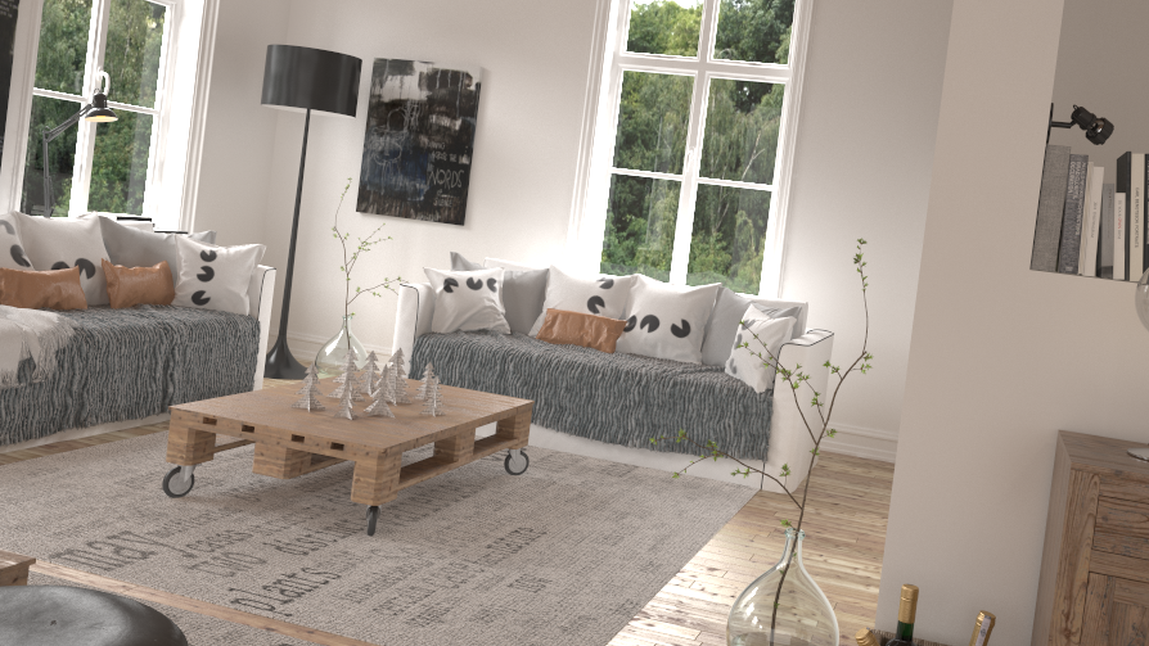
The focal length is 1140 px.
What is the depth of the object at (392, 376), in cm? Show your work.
Opposite edges: (398, 349), (407, 404)
Physical size: about 20.4 cm
Size in pixels = sqrt((407 - 398)^2 + (404 - 349)^2) = 56 px
Depth = focal length * physical size / size in pixels = 1140 * 20.4 / 56 = 415.3 cm
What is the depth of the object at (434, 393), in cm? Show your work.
Opposite edges: (436, 376), (423, 415)
Physical size: about 14.6 cm
Size in pixels = sqrt((436 - 423)^2 + (415 - 376)^2) = 41 px
Depth = focal length * physical size / size in pixels = 1140 * 14.6 / 41 = 406.0 cm
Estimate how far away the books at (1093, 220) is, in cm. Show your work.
Opposite edges: (1096, 166), (1087, 276)
Physical size: about 24.6 cm
Size in pixels = sqrt((1096 - 1087)^2 + (276 - 166)^2) = 110 px
Depth = focal length * physical size / size in pixels = 1140 * 24.6 / 110 = 254.9 cm
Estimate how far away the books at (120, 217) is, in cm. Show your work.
Opposite edges: (80, 215), (152, 221)
Physical size: about 36.6 cm
Size in pixels = sqrt((152 - 80)^2 + (221 - 215)^2) = 72 px
Depth = focal length * physical size / size in pixels = 1140 * 36.6 / 72 = 579.5 cm
